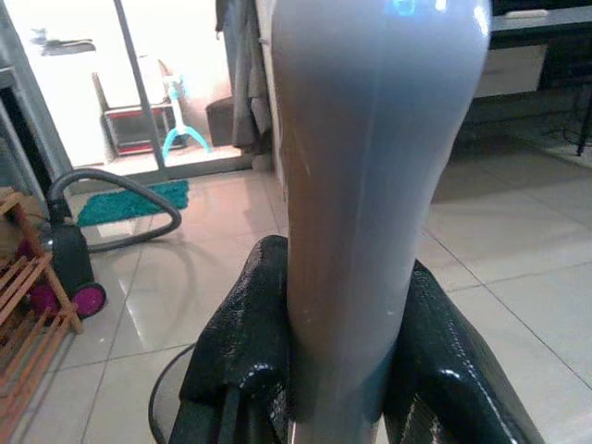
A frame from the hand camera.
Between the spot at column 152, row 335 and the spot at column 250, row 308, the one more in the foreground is the spot at column 250, row 308.
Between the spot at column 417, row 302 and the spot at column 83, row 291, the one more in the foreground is the spot at column 417, row 302.
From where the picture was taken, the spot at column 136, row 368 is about 89.1 cm away.
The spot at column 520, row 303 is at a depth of 97.6 cm.
